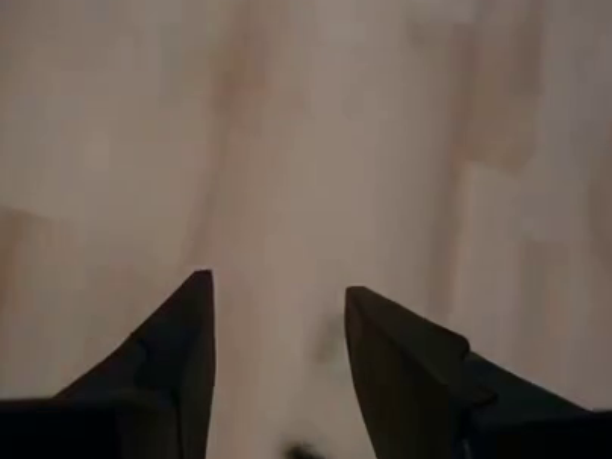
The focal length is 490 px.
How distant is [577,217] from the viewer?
1.007 ft

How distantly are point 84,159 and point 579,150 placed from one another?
28.4cm

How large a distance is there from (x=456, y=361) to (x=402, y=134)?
20.9 cm

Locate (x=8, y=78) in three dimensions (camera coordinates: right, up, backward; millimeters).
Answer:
(-129, 66, -199)

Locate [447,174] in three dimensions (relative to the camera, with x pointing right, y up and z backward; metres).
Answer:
(0.076, 0.030, -0.276)

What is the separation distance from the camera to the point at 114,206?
21.0cm

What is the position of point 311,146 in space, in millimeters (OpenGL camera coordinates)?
(2, 42, -248)

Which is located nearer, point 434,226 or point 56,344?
point 56,344

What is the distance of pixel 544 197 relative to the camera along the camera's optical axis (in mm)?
299

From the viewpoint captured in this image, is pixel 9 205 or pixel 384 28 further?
pixel 384 28

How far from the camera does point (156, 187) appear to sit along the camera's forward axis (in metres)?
0.22

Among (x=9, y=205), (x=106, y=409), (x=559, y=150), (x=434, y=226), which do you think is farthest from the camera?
(x=559, y=150)

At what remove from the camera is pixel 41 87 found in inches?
8.03

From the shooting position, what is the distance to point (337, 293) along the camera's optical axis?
245mm

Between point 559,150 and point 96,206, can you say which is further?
point 559,150

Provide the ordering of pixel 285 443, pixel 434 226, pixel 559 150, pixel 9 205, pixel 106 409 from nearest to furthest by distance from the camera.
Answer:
pixel 106 409
pixel 9 205
pixel 285 443
pixel 434 226
pixel 559 150

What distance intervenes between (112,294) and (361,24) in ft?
0.62

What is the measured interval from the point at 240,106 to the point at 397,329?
0.579ft

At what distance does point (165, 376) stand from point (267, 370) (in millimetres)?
169

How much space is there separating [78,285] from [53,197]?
3.9 centimetres

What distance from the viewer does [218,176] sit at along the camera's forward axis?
229 mm

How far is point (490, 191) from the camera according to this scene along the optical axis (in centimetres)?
28.6

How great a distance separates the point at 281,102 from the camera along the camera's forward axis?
0.24 m
